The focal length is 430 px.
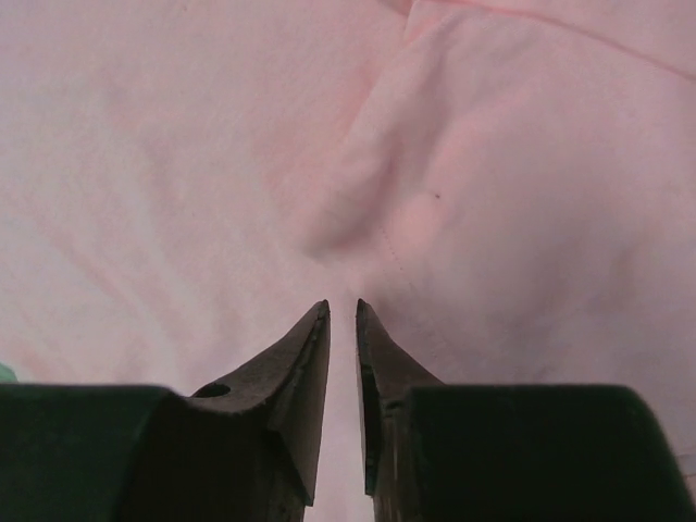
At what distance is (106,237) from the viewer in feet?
0.643

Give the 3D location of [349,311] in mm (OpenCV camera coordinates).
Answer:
(-3, 22, 179)

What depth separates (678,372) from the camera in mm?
156

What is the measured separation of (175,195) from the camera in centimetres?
17.6

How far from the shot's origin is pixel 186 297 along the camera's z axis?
19.9 centimetres

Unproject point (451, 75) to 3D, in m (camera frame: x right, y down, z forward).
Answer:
(0.030, -0.058, 0.134)

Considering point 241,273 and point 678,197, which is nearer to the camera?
point 678,197

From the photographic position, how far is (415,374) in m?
0.085

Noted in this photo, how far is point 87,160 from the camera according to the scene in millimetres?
181

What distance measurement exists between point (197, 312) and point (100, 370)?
0.085 meters

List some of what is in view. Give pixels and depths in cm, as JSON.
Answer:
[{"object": "bunched wrinkle", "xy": [348, 185], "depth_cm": 15.2}]

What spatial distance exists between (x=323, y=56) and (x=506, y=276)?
0.100m

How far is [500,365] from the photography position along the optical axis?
0.172 meters

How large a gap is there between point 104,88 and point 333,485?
0.708ft

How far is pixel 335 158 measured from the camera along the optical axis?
15.2cm

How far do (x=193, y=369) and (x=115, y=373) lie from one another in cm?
5.3

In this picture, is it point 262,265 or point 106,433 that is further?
point 262,265

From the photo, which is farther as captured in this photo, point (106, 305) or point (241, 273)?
point (106, 305)
